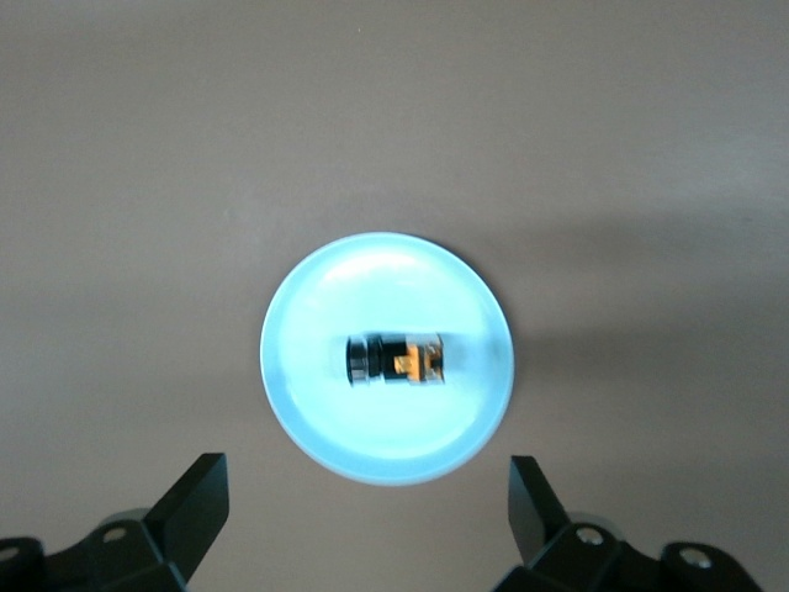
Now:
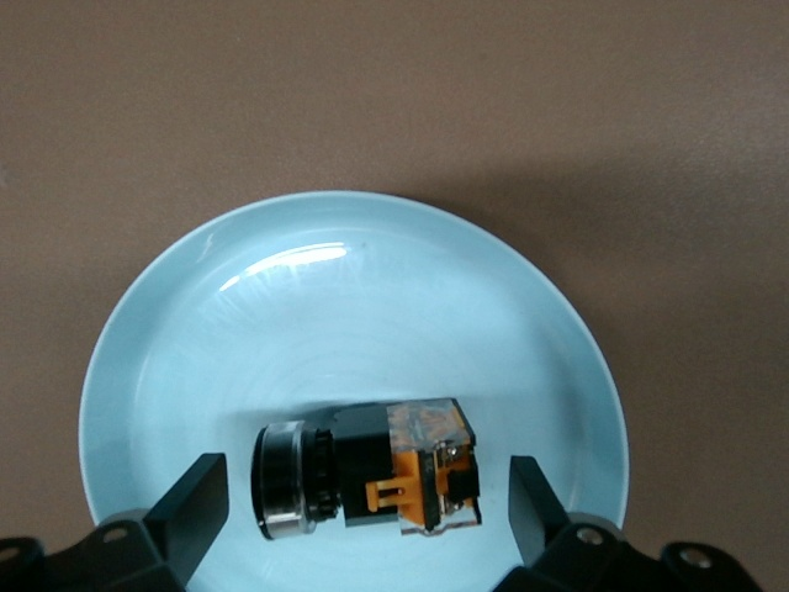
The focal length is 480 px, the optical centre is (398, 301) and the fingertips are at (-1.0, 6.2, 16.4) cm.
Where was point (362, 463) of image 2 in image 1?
[393, 352]
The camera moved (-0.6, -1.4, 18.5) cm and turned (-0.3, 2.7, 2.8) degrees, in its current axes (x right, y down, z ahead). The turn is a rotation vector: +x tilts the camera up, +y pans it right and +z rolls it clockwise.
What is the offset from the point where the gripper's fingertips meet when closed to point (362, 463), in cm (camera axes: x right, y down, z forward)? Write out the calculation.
Same point in image 1: (393, 352)
Lens distortion: small
Without the rotation = (393, 352) rotated by (0.3, -2.7, -2.8) degrees = (373, 350)
Disparity in y = 350 - 463 = -113 px
Pixels from centre = 350 - 301 = 49 px
Depth = (focal length * move down - pixels from centre * move ahead) / disparity = (480 * (-1.4) - 49 * 18.5) / (-113) = (-672 - 906.5) / (-113) = -1578.5 / (-113) = 14.0 cm
Right of the camera = (x - centre x) * depth / focal length = (362 - 398) * 14.0 / 480 = -1.1 cm
Down from the camera = (y - centre y) * depth / focal length = (463 - 301) * 14.0 / 480 = 4.7 cm
Offset = (right, down, depth) - fingertips = (-1.1, 4.7, 14.0) - (-1.0, 6.2, 16.4) = (-0.1, -1.5, -2.4) cm
If I closed now, would that point be between the fingertips? maybe
